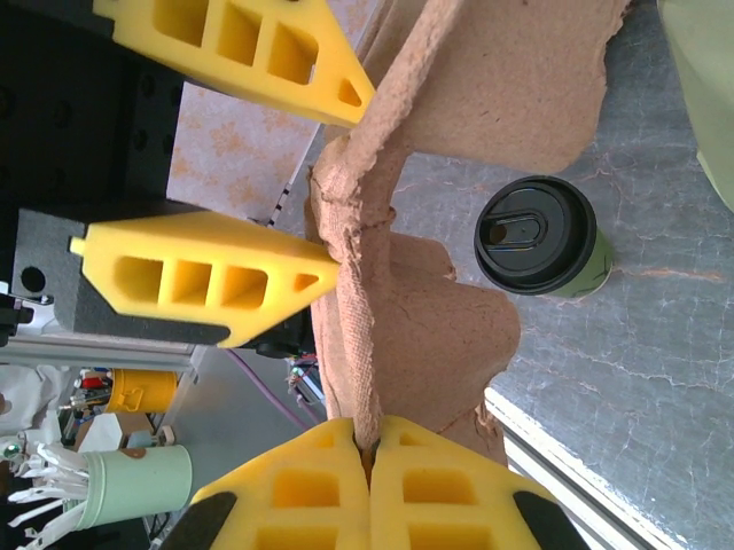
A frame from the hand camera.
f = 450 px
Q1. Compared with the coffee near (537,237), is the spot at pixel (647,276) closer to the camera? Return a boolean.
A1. false

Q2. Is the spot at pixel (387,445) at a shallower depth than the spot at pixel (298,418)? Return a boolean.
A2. true

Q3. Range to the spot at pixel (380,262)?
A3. 0.091 metres

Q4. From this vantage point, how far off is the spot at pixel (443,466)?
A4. 0.071 metres

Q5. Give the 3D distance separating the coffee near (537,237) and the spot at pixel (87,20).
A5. 0.286 metres

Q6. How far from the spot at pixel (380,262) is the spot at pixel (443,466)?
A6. 0.040 metres

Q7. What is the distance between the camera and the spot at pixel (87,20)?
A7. 0.085 metres

